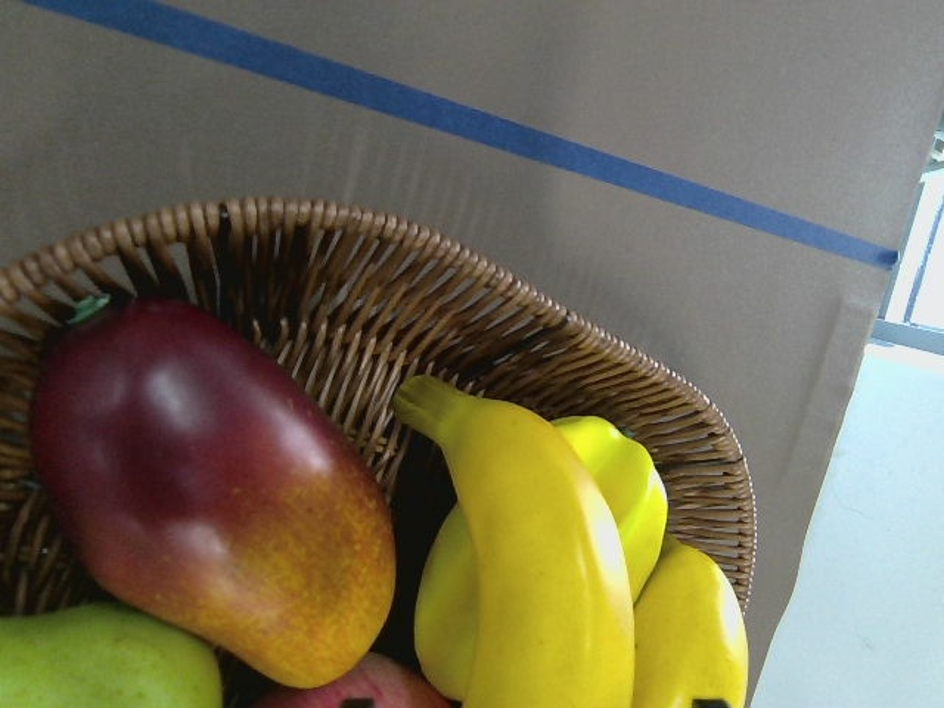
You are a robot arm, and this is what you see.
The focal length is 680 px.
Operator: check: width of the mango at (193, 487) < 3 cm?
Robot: No
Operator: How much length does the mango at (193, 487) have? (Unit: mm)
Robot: 110 mm
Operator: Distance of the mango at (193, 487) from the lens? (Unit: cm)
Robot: 15 cm
